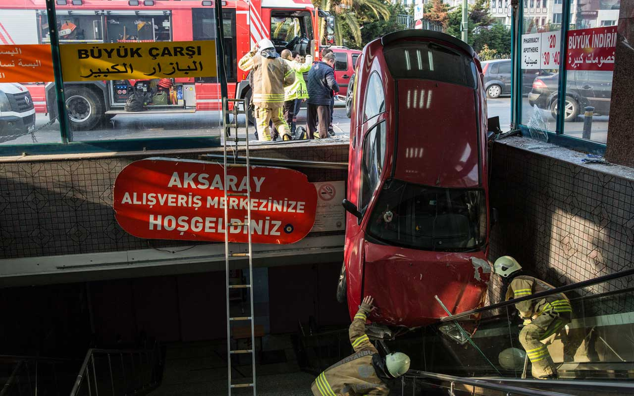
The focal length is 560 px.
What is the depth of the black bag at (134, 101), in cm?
854.7
